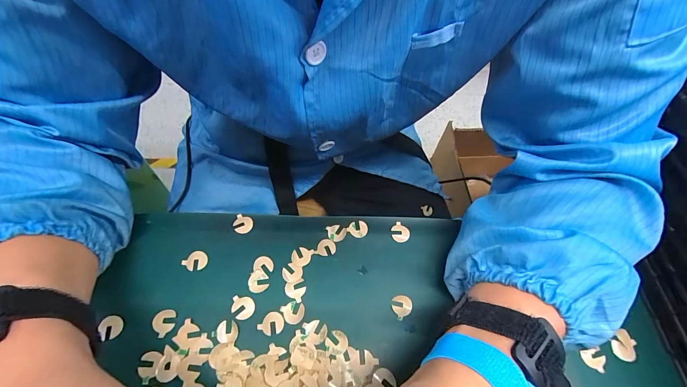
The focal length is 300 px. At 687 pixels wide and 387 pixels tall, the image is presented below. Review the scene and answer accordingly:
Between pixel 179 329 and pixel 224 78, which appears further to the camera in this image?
pixel 224 78

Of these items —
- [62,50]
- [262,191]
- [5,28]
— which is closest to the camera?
[5,28]

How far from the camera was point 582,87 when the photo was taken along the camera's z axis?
0.724 ft

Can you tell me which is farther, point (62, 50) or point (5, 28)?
point (62, 50)

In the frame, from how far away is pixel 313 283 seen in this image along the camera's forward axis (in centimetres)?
25.7

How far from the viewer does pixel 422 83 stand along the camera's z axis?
0.947ft

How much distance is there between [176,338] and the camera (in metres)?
0.231

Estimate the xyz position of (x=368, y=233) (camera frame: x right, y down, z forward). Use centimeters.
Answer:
(2.4, 3.8, 28.8)

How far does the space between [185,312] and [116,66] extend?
214mm

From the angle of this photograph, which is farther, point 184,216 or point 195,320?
point 184,216

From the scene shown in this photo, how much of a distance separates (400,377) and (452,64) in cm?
26.5

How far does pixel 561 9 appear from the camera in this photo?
0.205 meters

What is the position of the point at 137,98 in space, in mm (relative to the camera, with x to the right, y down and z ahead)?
(-199, -92, 290)

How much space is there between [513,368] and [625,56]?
21.2cm

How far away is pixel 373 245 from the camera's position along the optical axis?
0.282 metres

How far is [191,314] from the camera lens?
239 mm

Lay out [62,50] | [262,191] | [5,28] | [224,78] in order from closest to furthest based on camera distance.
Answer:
[5,28] < [62,50] < [224,78] < [262,191]

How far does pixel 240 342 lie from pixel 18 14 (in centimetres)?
26.6

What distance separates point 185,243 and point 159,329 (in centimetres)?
7.2

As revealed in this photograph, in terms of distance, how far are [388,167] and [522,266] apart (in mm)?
334

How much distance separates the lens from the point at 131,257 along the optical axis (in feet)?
0.857

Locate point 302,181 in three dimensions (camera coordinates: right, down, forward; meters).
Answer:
(-0.067, -0.020, 0.497)

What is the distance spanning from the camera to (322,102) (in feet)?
0.924
